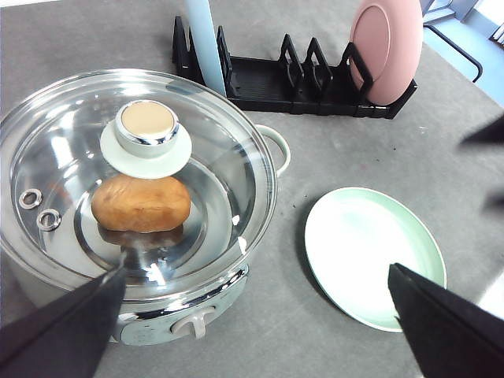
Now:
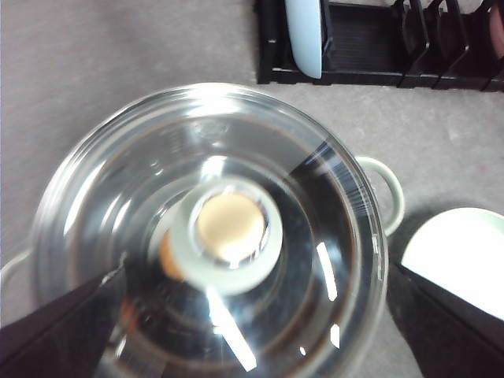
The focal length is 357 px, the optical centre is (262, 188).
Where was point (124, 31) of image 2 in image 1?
[62, 70]
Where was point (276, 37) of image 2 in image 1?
[188, 65]
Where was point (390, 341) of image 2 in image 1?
[307, 297]
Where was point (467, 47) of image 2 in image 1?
[332, 77]
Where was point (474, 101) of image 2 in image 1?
[349, 123]
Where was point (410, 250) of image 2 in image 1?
[313, 220]
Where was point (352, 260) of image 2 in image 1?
[253, 188]
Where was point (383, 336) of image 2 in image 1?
[300, 293]
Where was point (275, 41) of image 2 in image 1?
[187, 67]
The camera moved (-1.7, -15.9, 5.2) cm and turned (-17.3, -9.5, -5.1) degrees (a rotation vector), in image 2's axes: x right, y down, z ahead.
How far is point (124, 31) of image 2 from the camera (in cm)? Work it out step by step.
In image 1: (62, 70)
Lens distortion: small
With the camera's turn undone = (62, 70) rotated by (17.3, 9.5, 5.1) degrees = (125, -69)
Shift in y = -69 - 31 = -100 px
Pixels from centre = -69 - 188 = -257 px
Depth = (focal length * move down - pixels from centre * move ahead) / shift = (357 * (-15.9) - (-257) * 5.2) / (-100) = (-5676.3 - (-1336.4)) / (-100) = -4339.9 / (-100) = 43.4 cm
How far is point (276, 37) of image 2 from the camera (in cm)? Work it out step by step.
In image 1: (188, 65)
Lens distortion: small
With the camera's turn undone = (188, 65) rotated by (17.3, 9.5, 5.1) degrees = (259, -75)
Shift in y = -75 - 37 = -112 px
Pixels from centre = -75 - 188 = -263 px
Depth = (focal length * move down - pixels from centre * move ahead) / shift = (357 * (-15.9) - (-263) * 5.2) / (-112) = (-5676.3 - (-1367.6)) / (-112) = -4308.7 / (-112) = 38.5 cm
